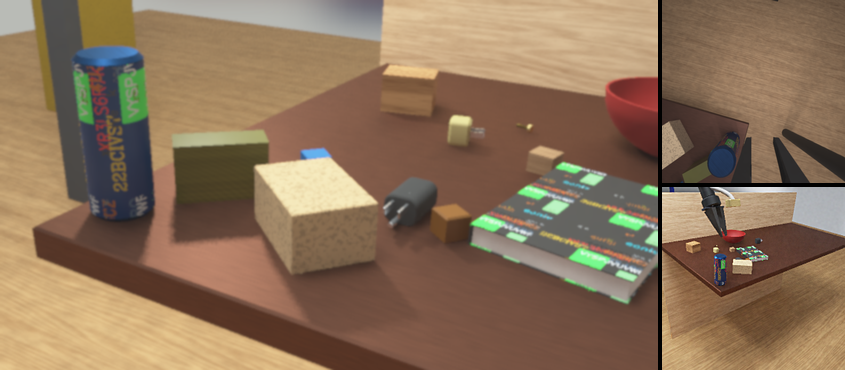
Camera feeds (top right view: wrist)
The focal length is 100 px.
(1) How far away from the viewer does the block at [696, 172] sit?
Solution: 10.0 in
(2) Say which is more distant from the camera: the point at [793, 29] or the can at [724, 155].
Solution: The point at [793, 29]
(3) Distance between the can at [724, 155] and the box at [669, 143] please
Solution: 7.2 in
